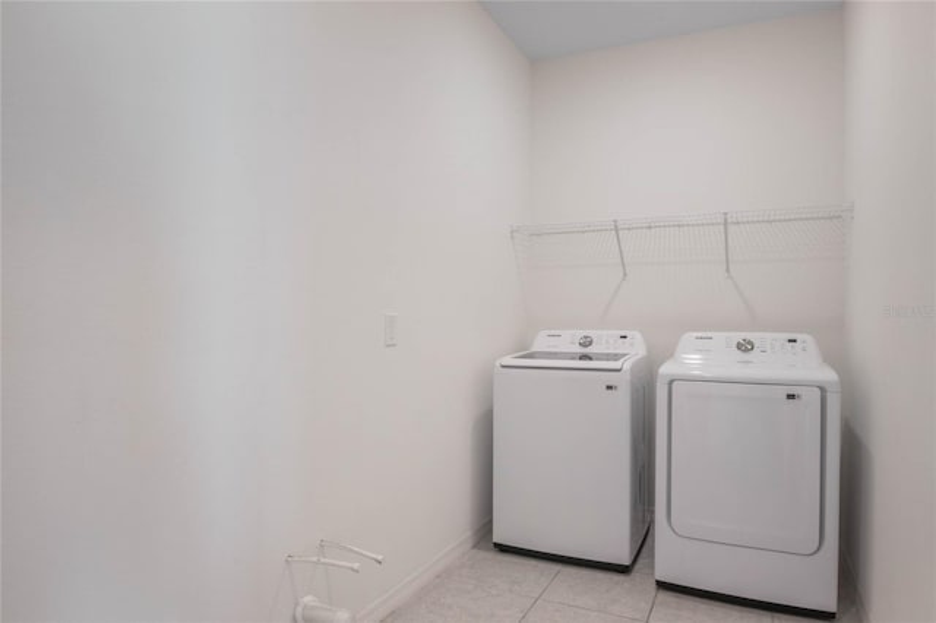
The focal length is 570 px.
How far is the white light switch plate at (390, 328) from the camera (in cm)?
199.3
